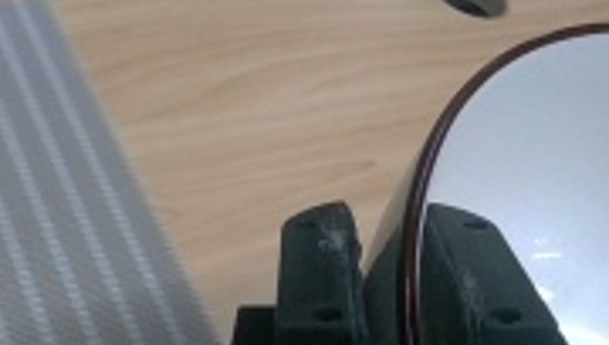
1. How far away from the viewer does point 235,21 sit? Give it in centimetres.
Around 36 centimetres
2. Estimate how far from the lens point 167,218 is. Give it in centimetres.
Around 27 centimetres
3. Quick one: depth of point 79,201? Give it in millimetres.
Around 267 millimetres
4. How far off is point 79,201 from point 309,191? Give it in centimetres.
Around 9 centimetres
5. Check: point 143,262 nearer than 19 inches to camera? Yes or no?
Yes
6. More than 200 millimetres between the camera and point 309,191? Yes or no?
Yes
